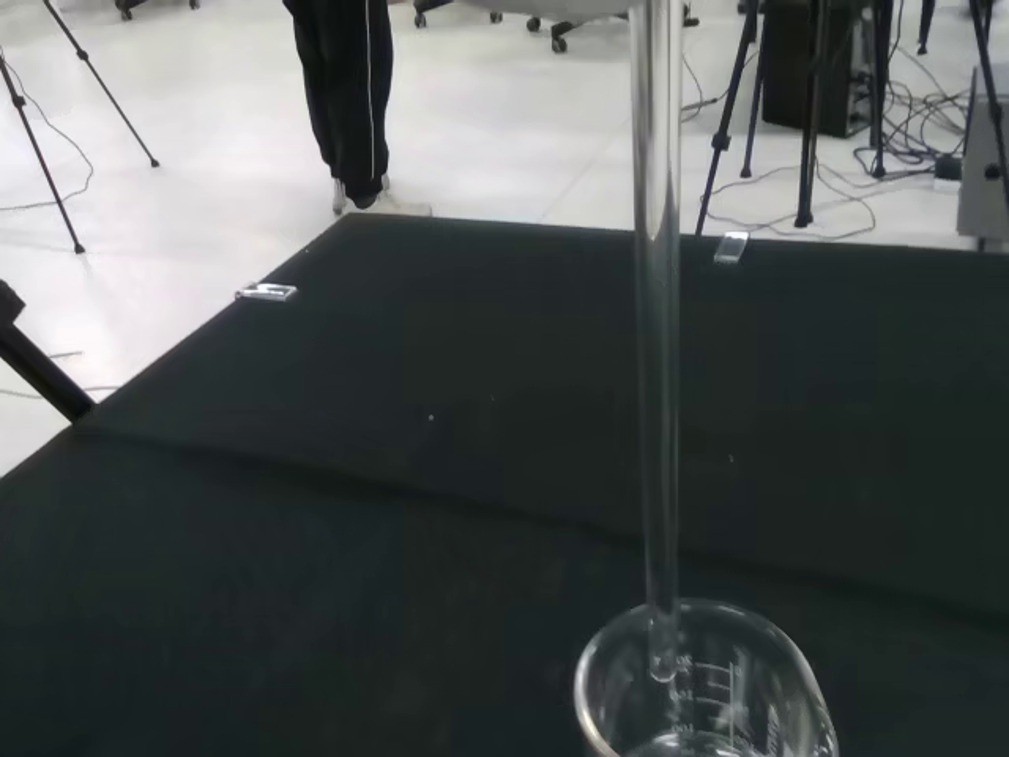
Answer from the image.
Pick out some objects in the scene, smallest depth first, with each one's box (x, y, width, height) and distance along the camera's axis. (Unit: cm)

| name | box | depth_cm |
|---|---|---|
| glass beaker | [574, 599, 265, 158] | 30.3 |
| black tripod | [0, 279, 95, 144] | 60.9 |
| black computer tower | [763, 0, 109, 139] | 266.2 |

